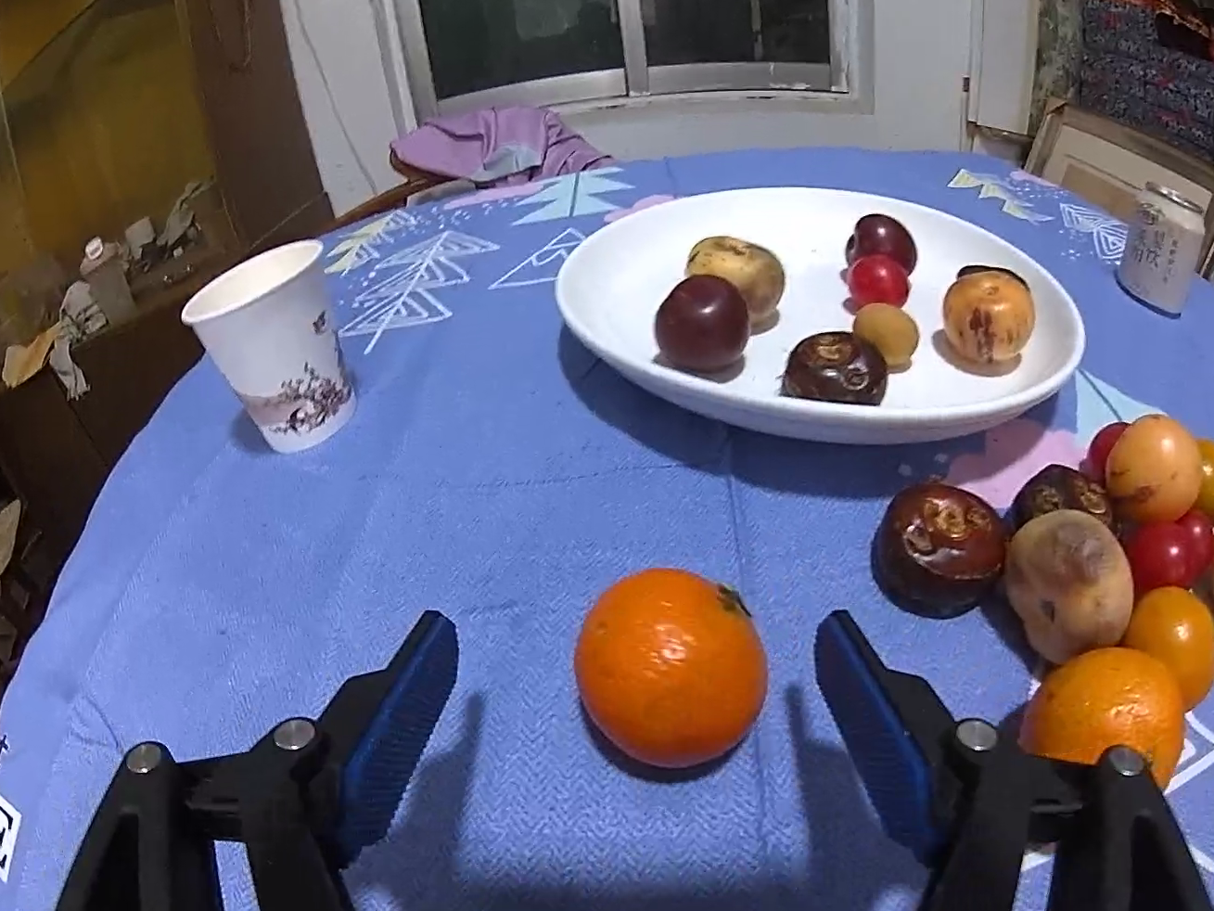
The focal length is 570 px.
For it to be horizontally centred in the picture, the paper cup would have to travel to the right.
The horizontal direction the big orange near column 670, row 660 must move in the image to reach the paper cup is left.
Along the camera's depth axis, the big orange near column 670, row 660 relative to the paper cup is closer.
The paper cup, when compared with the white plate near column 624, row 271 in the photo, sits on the left.
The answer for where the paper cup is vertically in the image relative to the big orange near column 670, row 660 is up.
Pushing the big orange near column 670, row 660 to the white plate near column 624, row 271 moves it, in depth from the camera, farther
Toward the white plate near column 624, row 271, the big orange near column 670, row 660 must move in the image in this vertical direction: up.
